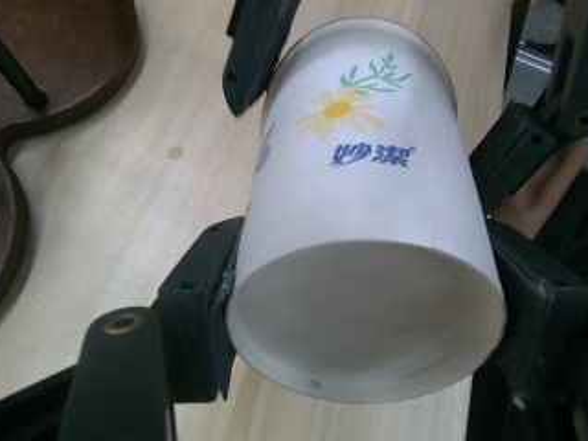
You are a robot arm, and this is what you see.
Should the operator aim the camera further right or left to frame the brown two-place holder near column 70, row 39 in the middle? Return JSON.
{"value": "left"}
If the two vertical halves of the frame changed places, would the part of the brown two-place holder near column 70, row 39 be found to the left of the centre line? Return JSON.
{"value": "no"}
